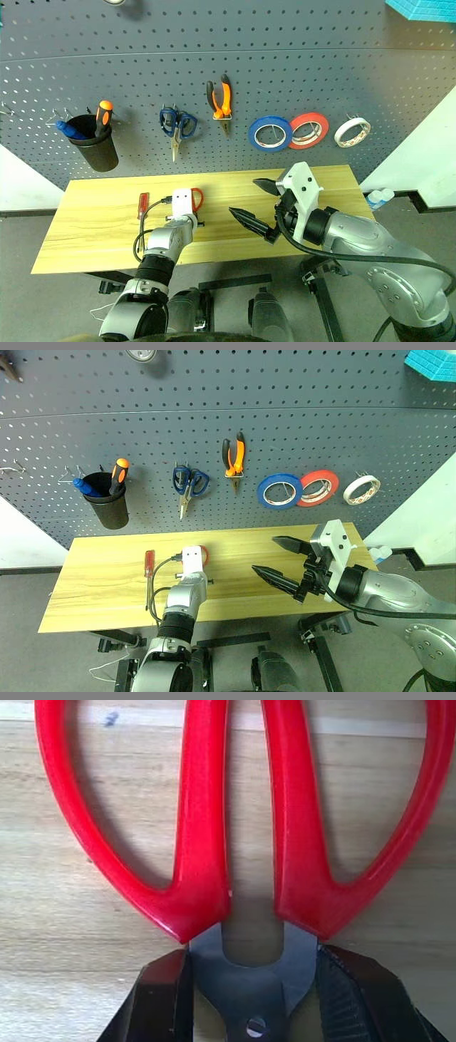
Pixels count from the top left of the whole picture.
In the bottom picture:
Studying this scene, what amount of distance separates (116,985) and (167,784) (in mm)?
45

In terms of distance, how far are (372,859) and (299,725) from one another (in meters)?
0.03

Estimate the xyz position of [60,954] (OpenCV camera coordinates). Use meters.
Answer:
(-0.036, 0.018, 0.102)

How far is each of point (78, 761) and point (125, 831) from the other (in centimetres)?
2.0

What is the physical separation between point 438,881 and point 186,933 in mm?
56

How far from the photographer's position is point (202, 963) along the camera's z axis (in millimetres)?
104

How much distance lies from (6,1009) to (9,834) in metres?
0.04

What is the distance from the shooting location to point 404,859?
0.350ft

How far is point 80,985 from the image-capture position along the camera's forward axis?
10.0 cm

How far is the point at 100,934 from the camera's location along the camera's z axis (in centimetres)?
10.2

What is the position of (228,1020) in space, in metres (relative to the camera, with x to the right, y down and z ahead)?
(0.000, 0.031, 0.099)

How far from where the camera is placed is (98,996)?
0.10 meters

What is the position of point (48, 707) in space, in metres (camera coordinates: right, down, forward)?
(-0.039, -0.035, 0.108)

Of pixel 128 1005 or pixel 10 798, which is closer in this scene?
pixel 128 1005

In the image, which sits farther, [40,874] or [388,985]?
[40,874]

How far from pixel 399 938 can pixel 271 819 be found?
0.04m

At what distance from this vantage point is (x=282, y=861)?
4.23 inches

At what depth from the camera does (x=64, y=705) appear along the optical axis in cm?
11.3

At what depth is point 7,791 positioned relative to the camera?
0.11 m

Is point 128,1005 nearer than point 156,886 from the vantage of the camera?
Yes

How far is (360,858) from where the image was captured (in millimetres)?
107
